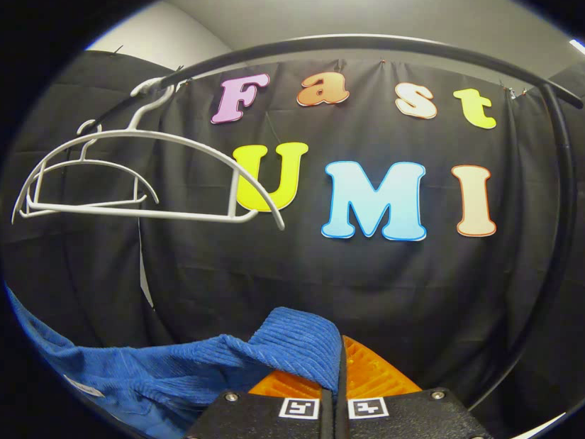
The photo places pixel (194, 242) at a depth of 35.0 inches.
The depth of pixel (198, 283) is 34.1 inches.
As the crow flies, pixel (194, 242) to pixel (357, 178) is 27.8 inches.
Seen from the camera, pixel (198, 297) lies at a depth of 33.9 inches.
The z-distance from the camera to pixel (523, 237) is 20.2 inches.
